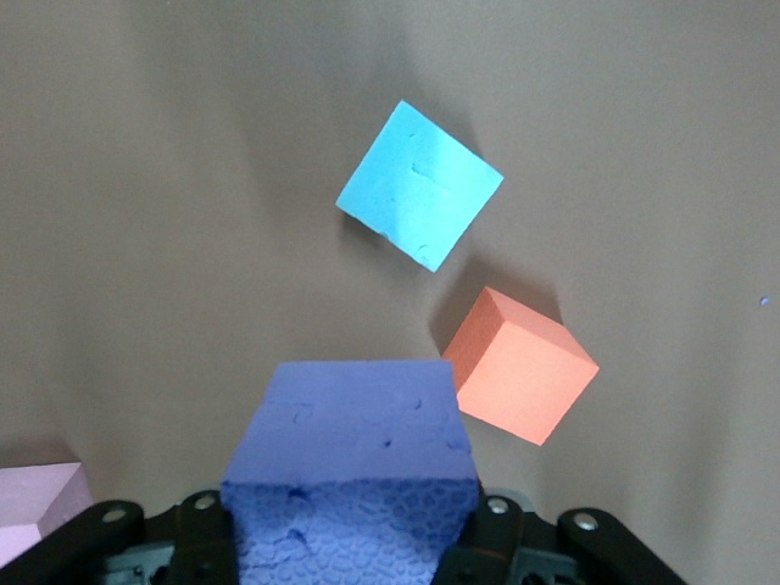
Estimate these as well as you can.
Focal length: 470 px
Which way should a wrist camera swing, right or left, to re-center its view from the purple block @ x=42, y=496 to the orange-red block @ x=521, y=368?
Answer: Right.
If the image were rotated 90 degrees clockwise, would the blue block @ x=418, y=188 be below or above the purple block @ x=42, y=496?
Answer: Below.
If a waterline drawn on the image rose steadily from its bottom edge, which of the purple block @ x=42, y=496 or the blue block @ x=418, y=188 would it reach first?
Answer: The purple block.
